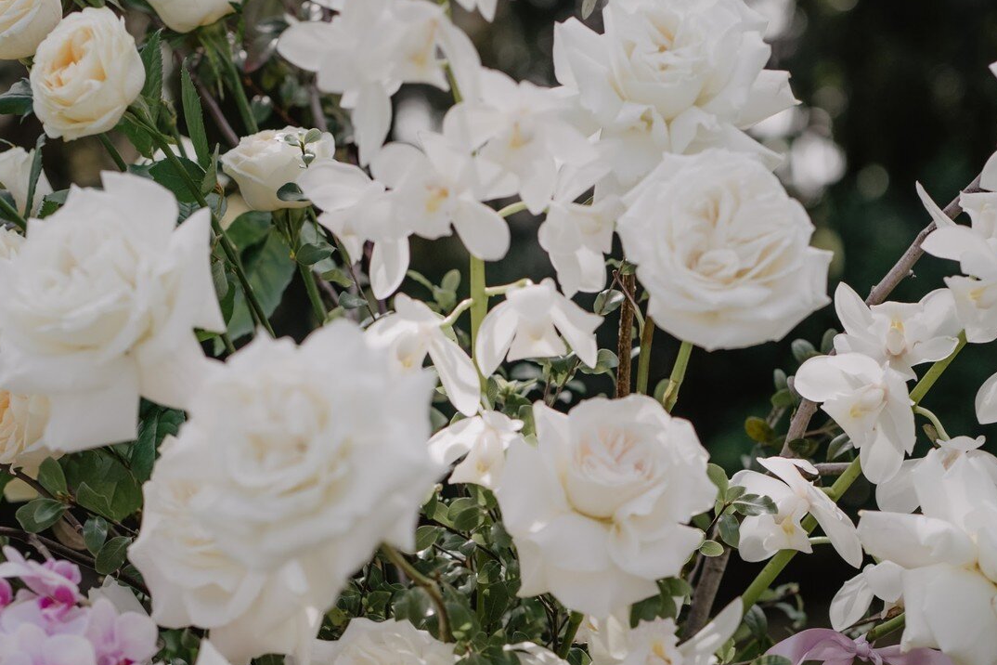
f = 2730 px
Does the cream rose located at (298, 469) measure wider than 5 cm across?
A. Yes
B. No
A
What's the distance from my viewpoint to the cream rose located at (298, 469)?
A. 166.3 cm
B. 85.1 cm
B
